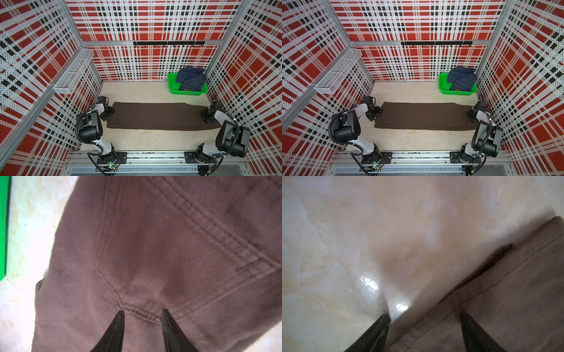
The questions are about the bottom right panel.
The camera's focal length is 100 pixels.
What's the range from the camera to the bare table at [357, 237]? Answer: 76 millimetres
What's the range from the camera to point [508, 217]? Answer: 87 millimetres
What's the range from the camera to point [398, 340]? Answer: 97 millimetres
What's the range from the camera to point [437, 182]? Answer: 74 millimetres
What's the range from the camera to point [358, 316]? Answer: 91 millimetres
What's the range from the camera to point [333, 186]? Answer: 67 millimetres
